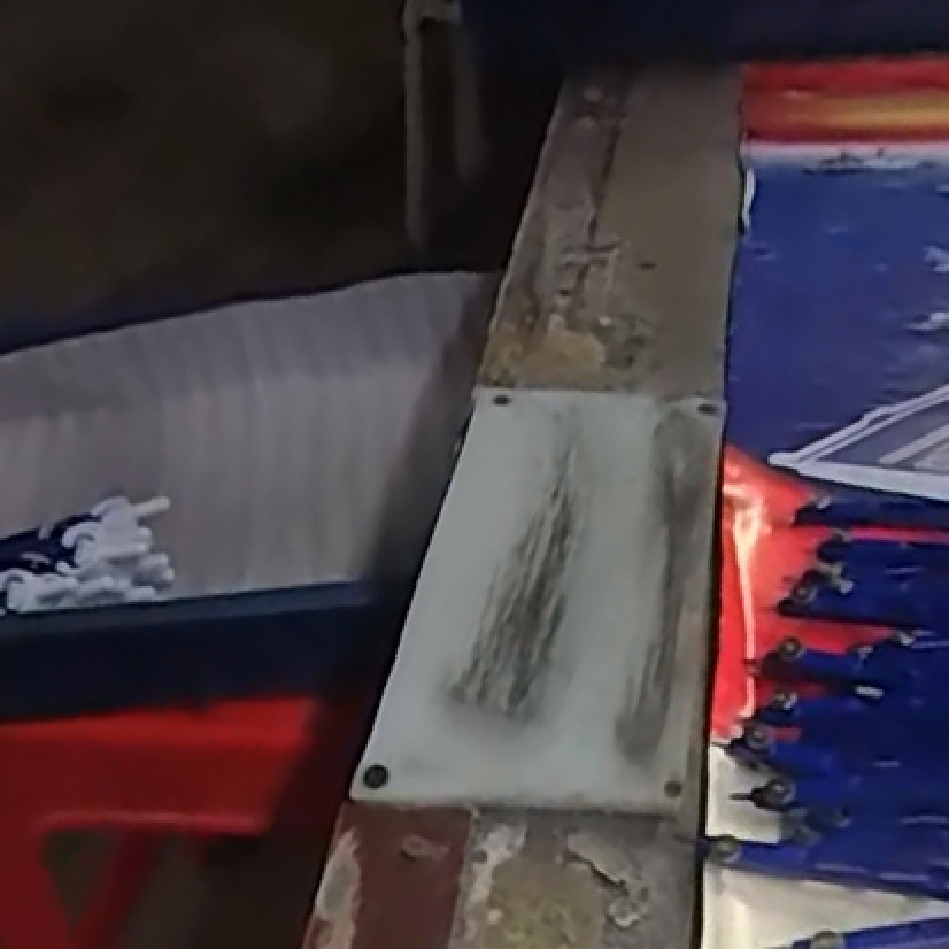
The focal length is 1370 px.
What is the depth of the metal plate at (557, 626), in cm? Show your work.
Opposite edges: (535, 389), (535, 808)
Real size ≈ 13.7 cm
Apparent size = 808 − 389 = 419 px
Distance from the camera = focal length × real size ÷ apparent size = 1370 × 13.7 ÷ 419 = 44.8 cm
